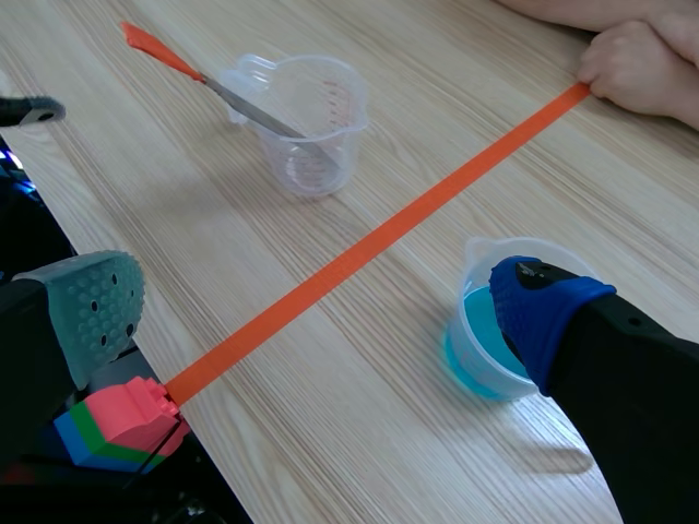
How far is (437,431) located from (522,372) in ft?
0.235

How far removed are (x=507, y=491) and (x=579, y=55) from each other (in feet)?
1.553

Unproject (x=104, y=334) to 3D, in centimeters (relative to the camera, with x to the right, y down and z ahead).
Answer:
(-5.8, 1.7, 9.7)

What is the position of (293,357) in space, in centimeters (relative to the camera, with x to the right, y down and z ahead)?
(-4.6, 7.1, 31.3)

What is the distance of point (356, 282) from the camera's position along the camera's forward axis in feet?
1.126

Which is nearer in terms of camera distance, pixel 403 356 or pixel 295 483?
pixel 295 483

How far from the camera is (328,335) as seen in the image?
32.2 cm

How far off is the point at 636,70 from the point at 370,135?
10.61 inches

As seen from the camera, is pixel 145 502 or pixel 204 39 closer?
pixel 145 502

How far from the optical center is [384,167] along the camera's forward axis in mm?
403

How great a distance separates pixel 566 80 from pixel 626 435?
0.495 metres

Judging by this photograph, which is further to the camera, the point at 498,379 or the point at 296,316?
the point at 296,316

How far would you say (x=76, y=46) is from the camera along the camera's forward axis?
0.473 meters

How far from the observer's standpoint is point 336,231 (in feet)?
1.200

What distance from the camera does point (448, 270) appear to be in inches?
13.82

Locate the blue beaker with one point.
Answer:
[492,344]

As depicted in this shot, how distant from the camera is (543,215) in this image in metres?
0.381

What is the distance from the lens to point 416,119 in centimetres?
43.4
